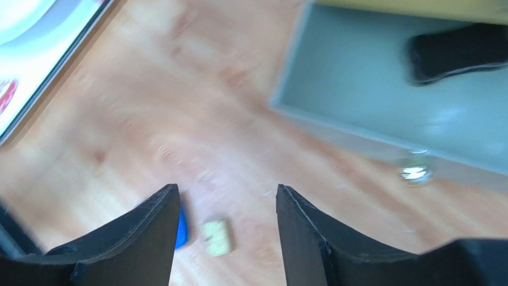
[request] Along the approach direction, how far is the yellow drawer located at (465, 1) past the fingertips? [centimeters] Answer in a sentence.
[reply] The axial distance from the jaws to the yellow drawer located at (465, 1) is 10.5 centimeters.
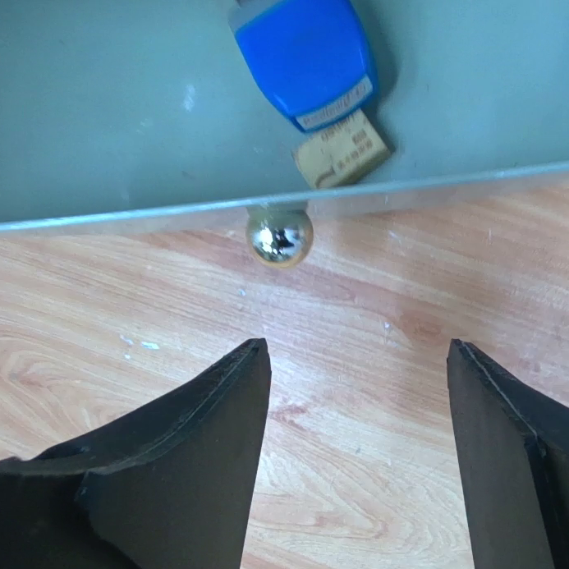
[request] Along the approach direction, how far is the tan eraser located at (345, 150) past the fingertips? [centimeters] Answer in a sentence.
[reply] The axial distance from the jaws to the tan eraser located at (345, 150) is 8.4 centimeters.
